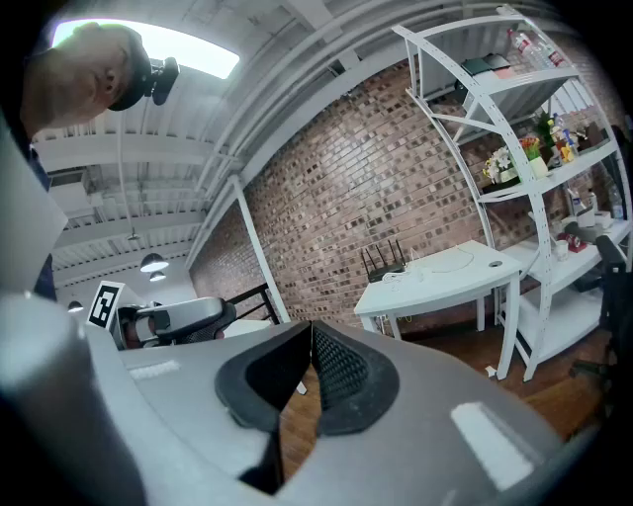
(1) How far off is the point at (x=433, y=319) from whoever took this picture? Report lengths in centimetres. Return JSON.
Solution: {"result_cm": 99.0}
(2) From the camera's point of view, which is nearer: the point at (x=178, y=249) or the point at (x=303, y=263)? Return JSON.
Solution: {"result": "point at (x=303, y=263)"}
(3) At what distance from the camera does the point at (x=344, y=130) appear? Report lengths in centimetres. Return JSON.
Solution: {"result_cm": 107.6}
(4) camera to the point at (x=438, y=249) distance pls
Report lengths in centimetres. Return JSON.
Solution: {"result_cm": 91.1}
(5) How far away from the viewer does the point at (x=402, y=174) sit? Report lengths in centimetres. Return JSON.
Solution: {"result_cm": 94.6}
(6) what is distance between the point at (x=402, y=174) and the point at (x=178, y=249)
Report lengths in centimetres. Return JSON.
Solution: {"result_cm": 575.8}
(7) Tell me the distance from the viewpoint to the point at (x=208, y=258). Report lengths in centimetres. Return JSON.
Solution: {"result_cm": 330.9}
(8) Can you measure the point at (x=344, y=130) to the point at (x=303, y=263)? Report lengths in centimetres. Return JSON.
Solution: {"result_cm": 135.7}
